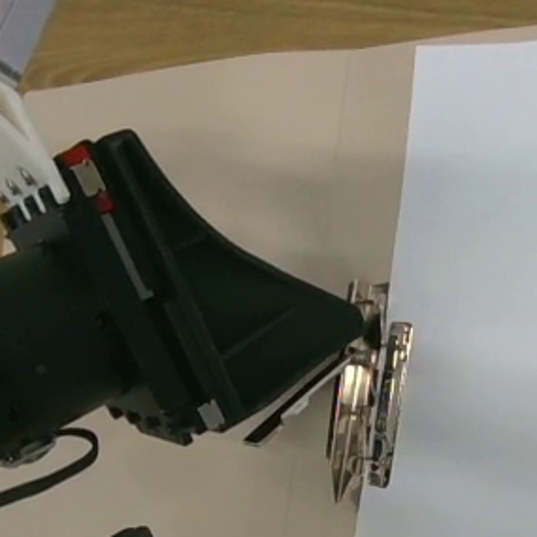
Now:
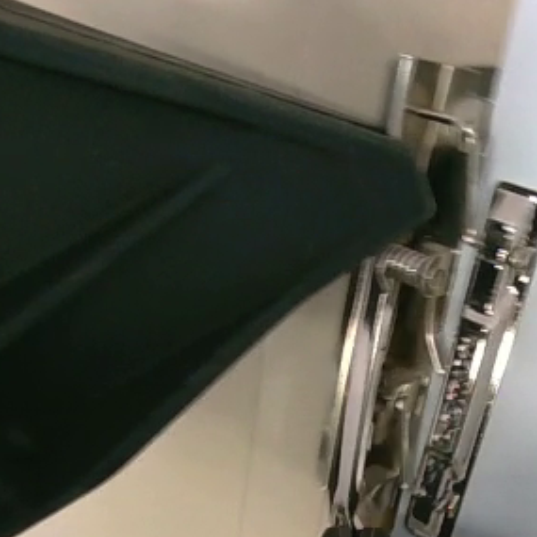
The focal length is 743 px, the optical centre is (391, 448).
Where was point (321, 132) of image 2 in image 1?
moved
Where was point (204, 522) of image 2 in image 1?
[304, 513]
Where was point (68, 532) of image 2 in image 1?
out of view
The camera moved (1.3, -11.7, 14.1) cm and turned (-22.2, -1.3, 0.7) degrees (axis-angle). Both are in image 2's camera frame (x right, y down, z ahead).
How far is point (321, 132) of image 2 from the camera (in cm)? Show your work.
In image 1: it moved, so can't triangulate
Depth: about 10.4 cm
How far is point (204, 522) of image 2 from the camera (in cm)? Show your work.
In image 1: (304, 513)
Lens distortion: small
With the camera's turn undone = (304, 513) rotated by (22.2, 1.3, -0.7) degrees = (317, 219)
Disparity in y = 219 - 522 = -303 px
Pixels from centre = 219 - 448 = -229 px
Depth = (focal length * move down - pixels from centre * move ahead) / disparity = (743 * (-11.7) - (-229) * 14.1) / (-303) = (-8693.1 - (-3228.9)) / (-303) = -5464.2 / (-303) = 18.0 cm
